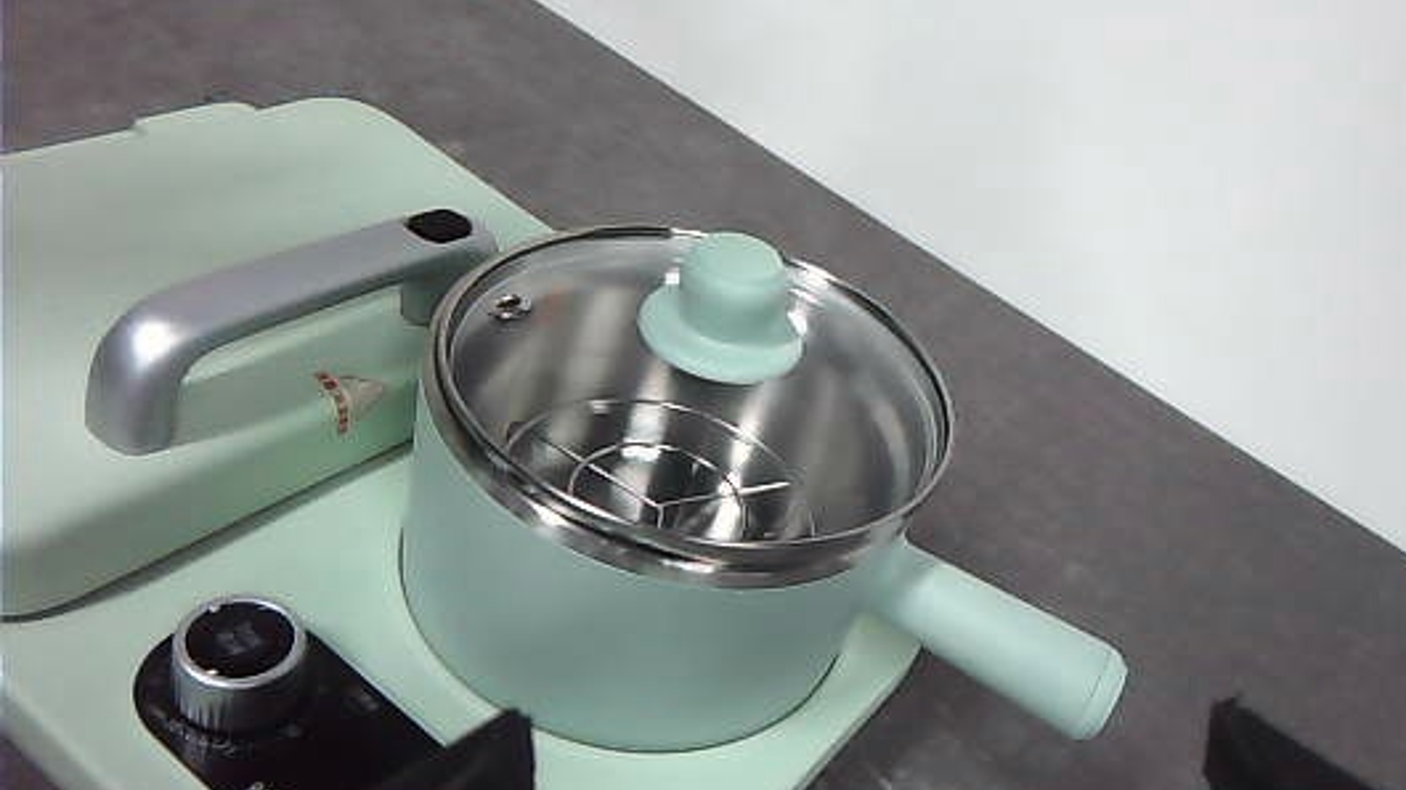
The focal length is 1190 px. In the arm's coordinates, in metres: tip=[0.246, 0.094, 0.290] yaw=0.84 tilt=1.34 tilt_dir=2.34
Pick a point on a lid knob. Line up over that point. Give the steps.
Lid knob: pixel (717, 324)
Going straight down, the gripper lands: below the image
Gap right in the image: about -0.021 m
Gap up in the image: about 0.219 m
Image right, in the arm's axes = (cos(yaw), sin(yaw)) = (cos(0.84), sin(0.84)) = (0.667, 0.745)
Image up, in the arm's axes = (-sin(yaw), cos(yaw)) = (-0.745, 0.667)
Move = gap right * image right + gap up * image up = -0.021 * (0.667, 0.745) + 0.219 * (-0.745, 0.667) = (-0.177, 0.130) m
Target = tip + move = (0.246, 0.094) + (-0.177, 0.130) = (0.069, 0.224) m
Length of the move = sqrt((-0.177)^2 + 0.130^2) = 0.220 m
Lined up already (within 0.02 m)? 0.220 >= 0.02, so no
